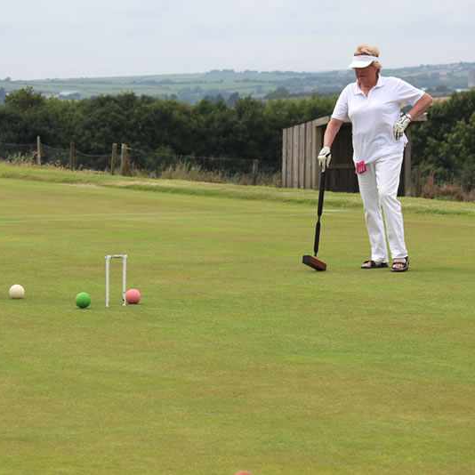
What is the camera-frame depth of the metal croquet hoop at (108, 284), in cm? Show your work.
Opposite edges: (121, 254), (122, 305)
Physical size parallel to the image plane ≈ 38.9 cm
Apparent size = √((122 - 121)² + (305 - 254)²) = 51 px
Focal length ≈ 1820 px
Depth = focal length × physical size / apparent size = 1820 × 38.9 / 51 = 1388.2 cm
